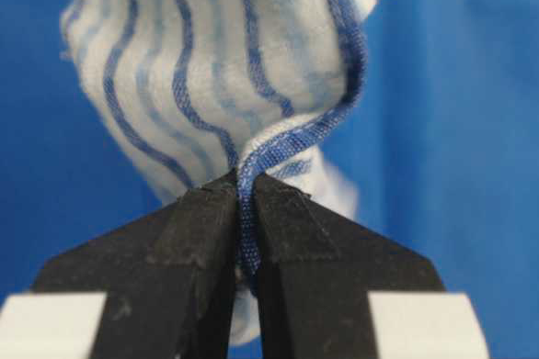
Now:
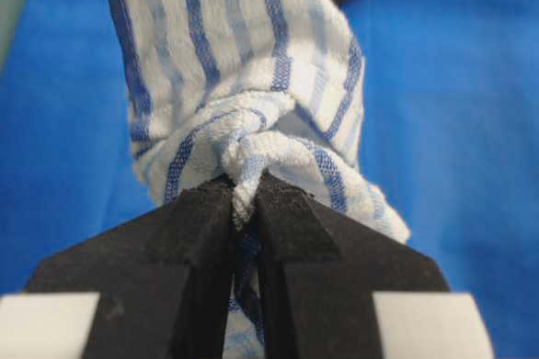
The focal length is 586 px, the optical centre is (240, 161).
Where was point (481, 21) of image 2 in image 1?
out of view
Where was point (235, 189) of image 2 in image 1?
moved
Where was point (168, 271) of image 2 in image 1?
on the gripper
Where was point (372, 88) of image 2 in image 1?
out of view
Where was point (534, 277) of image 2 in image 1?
out of view
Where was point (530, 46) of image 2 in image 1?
out of view
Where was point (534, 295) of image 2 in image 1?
out of view
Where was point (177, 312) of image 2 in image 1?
on the gripper
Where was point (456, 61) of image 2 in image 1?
out of view
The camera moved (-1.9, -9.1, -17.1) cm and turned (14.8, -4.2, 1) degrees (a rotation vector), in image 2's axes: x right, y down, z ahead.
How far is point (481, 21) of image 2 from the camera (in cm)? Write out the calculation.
Same point in image 1: out of view, so can't triangulate
Depth by eye ~ 72.0 cm
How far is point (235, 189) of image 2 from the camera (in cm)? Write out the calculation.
Same point in image 1: it moved, so can't triangulate
Depth by eye ~ 13.8 cm
